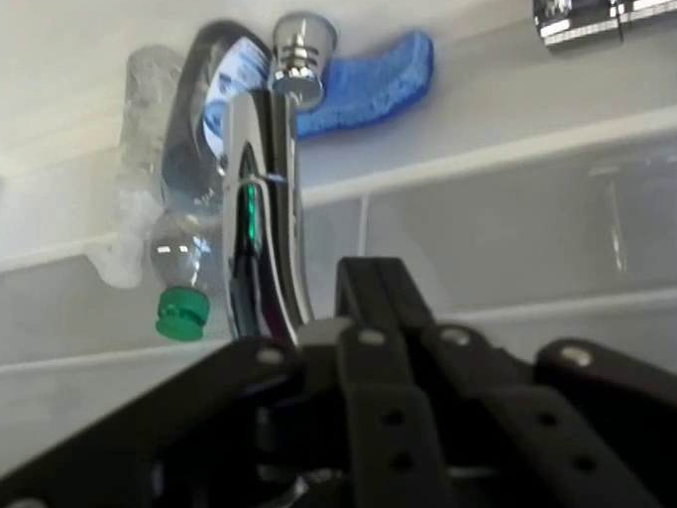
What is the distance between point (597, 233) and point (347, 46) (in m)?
0.220

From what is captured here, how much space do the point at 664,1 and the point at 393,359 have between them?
34.1 centimetres

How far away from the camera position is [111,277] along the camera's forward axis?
1.510 feet

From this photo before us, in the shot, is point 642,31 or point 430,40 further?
point 430,40

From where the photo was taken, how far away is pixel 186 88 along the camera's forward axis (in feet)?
1.550

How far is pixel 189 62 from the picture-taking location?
489 millimetres

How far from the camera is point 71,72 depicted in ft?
1.846

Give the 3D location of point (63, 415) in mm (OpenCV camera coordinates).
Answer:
(-199, 118, 511)

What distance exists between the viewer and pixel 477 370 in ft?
0.400

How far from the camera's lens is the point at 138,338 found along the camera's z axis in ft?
1.704

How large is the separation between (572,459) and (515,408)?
11mm

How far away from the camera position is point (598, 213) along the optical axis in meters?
0.419

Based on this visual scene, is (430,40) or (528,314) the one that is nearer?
(528,314)

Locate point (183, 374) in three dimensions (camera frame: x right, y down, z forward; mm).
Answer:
(-24, 19, 113)

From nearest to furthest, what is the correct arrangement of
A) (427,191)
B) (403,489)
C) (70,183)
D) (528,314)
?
(403,489)
(528,314)
(427,191)
(70,183)

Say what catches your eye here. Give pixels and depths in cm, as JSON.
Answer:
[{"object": "blue sponge", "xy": [371, 87], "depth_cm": 49.1}]

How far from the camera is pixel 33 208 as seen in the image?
2.127 feet

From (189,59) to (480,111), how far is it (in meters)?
0.197
